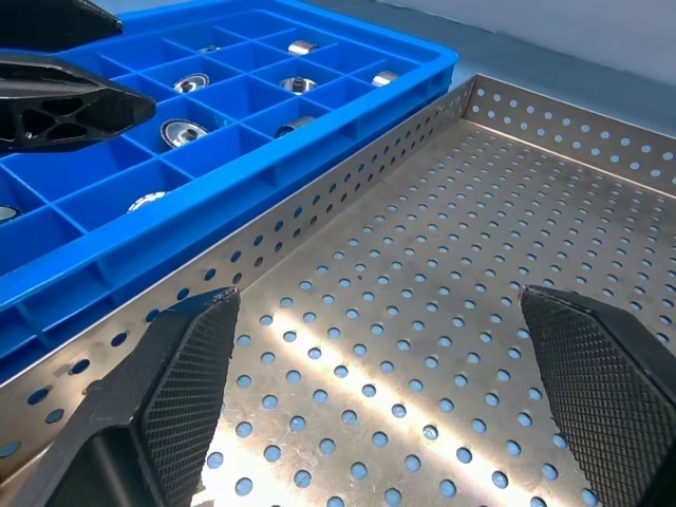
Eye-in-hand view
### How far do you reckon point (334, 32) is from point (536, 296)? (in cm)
36.5 cm

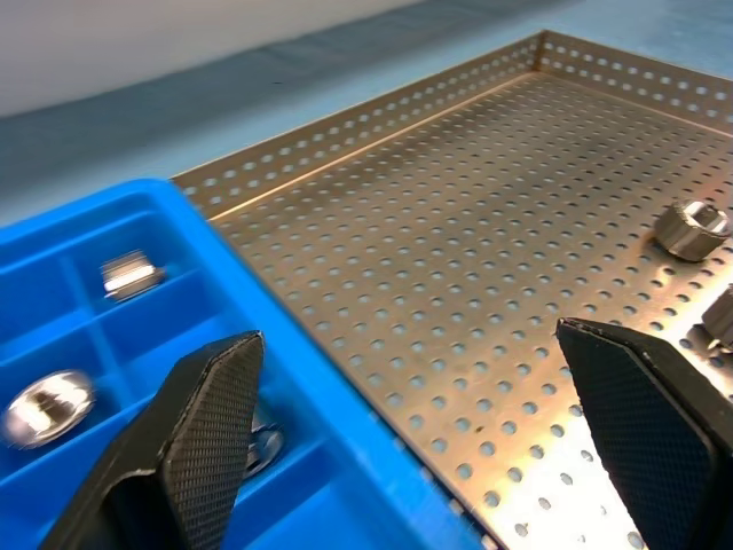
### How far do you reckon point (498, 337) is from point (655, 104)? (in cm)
30.8 cm

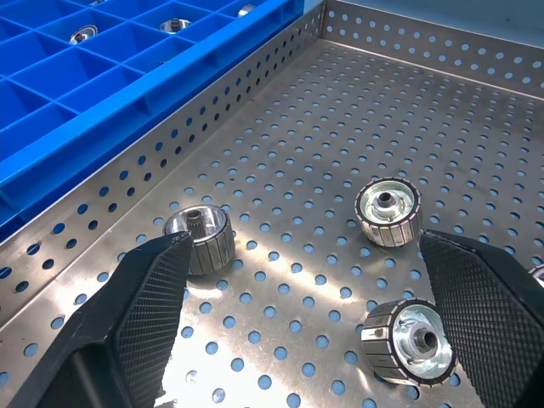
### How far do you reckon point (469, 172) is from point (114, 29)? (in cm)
32.5 cm

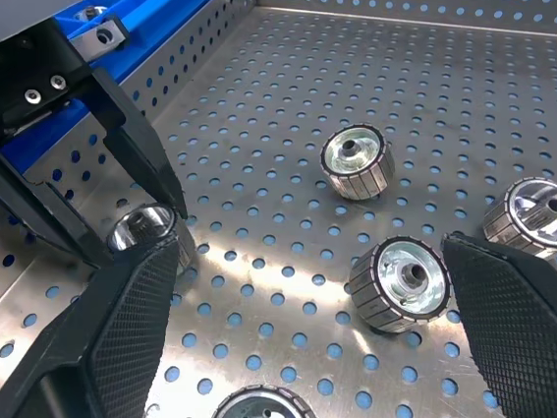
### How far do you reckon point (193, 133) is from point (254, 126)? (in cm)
4.5 cm

